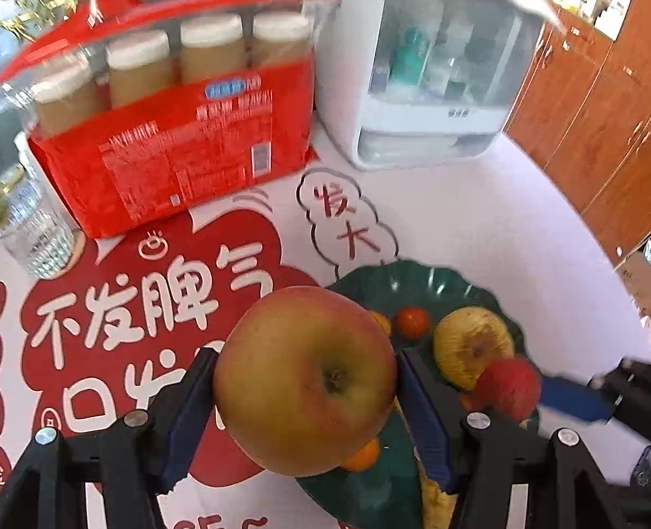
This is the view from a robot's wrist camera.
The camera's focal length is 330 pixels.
What's the camera's distance to point (227, 469)? Round it. It's roughly 21 centimetres from the lens.
Judge whether point (252, 370) lies more than 10 centimetres away from the camera. True or false? False.
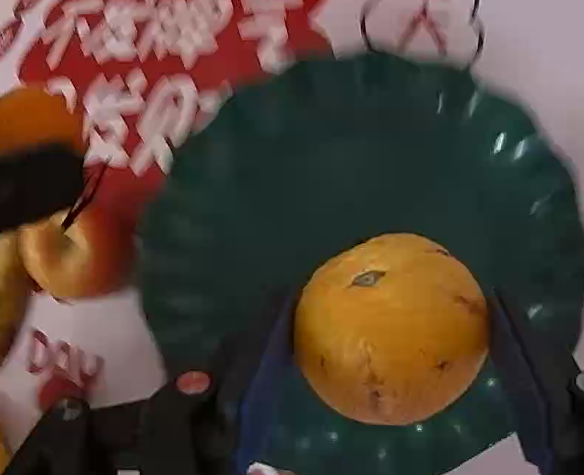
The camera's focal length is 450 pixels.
What's the camera's distance to point (315, 20)? Round it. It's roughly 30 centimetres from the lens.
Judge whether point (224, 132) lies more than 10 centimetres away from the camera. True or false? True.
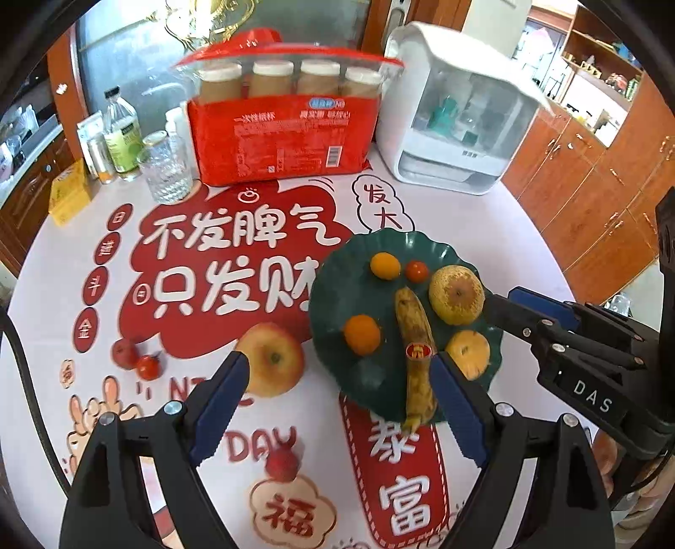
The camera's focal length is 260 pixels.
What's the camera's distance to point (148, 142)? Round it. It's roughly 33 centimetres from the lens.
Judge whether point (517, 136) lies more than 27 centimetres away from the camera. True or false? True.
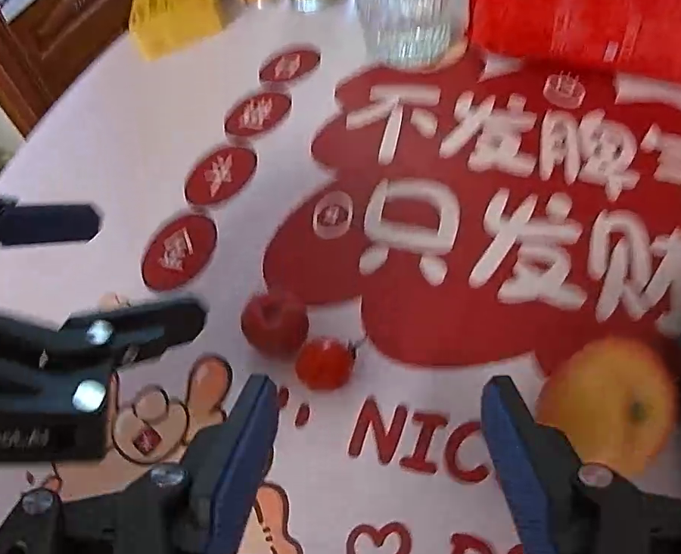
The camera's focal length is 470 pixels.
What's the camera's distance to point (289, 393)? Round it. It's roughly 24 centimetres from the lens.
Judge whether point (374, 38) lies more than 65 centimetres away from the camera. True or false? False.
